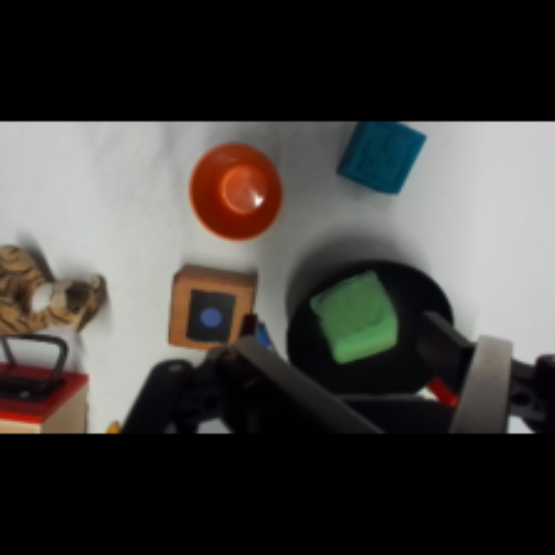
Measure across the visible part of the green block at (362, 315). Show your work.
Actual span ≈ 8.1 cm
Endpoints: (324, 333), (392, 303)
Span in pixels = √((392 - 324)² + (333 - 303)²) = 74 px
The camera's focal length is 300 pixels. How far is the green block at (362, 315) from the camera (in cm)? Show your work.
Distance from the camera = focal length · actual span / span in pixels = 300 · 8.1 / 74 = 32.8 cm
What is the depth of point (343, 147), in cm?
31.5
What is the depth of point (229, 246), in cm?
34.5
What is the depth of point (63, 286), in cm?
31.3
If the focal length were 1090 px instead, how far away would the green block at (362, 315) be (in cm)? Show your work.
Distance from the camera = focal length · actual span / span in pixels = 1090 · 8.1 / 74 = 119.3 cm
